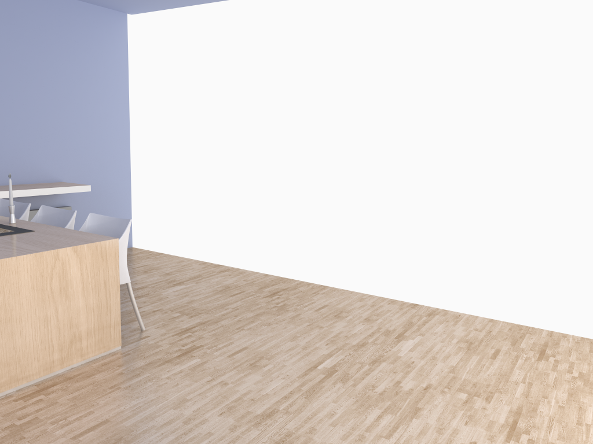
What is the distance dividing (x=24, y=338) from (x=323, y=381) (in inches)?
64.2

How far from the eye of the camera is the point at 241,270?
17.3ft

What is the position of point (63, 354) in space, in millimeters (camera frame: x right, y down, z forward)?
(-1327, 757, 2924)

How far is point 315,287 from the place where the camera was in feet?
15.6

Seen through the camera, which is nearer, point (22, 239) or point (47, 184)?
point (22, 239)

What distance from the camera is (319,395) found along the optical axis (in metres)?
2.75

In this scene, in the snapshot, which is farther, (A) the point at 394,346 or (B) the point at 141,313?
(B) the point at 141,313

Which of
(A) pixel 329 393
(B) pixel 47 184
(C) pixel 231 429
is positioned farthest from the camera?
(B) pixel 47 184

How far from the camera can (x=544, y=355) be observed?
11.0 ft

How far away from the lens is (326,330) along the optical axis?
369 cm

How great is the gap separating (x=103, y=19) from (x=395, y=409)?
198 inches

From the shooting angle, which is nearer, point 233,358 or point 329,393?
point 329,393

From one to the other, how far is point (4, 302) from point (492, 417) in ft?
8.30

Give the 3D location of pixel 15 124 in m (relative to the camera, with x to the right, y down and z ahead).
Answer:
(-2.67, -0.93, 4.87)

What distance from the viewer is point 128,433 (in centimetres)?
235

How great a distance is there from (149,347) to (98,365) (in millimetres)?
360

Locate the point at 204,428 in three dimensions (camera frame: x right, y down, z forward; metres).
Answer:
(-0.43, 0.97, 2.41)

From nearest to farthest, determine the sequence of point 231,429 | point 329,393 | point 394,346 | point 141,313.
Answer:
1. point 231,429
2. point 329,393
3. point 394,346
4. point 141,313

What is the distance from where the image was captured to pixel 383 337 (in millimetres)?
3583

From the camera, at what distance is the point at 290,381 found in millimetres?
2895

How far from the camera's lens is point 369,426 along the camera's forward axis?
8.08ft

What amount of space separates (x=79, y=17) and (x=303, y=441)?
4.87m

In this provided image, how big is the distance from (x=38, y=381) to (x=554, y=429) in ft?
8.81
